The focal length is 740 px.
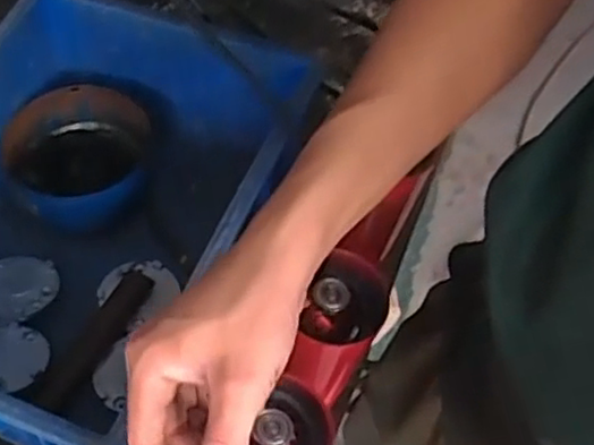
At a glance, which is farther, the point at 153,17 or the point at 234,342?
the point at 153,17

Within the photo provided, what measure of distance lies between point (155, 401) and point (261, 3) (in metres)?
0.720

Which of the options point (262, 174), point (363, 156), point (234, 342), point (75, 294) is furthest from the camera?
point (75, 294)

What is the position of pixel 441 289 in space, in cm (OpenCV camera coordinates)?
(11.7, 5.8, 64.7)

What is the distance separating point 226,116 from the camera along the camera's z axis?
743mm

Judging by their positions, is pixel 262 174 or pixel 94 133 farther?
pixel 94 133

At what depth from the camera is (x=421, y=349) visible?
0.658m

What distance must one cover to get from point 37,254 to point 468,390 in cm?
40.3

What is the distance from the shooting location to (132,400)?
1.183ft

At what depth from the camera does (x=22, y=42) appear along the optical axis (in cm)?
67.7

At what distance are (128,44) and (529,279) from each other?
45.7 cm

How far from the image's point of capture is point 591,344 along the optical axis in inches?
14.52

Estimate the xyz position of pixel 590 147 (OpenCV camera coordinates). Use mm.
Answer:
(147, -36, 424)

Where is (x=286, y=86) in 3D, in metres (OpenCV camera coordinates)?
(-0.013, -0.113, 0.646)

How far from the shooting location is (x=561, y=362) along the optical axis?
392mm

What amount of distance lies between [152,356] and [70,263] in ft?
1.152

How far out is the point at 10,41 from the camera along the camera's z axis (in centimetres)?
66.5

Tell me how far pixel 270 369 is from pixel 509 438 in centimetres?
18.8

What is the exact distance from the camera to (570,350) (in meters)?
0.384

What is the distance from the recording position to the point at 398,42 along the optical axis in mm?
415

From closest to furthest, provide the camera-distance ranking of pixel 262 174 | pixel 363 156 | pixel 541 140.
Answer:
pixel 363 156
pixel 541 140
pixel 262 174

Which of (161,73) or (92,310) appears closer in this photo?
(92,310)

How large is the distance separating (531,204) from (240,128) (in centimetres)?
35.3
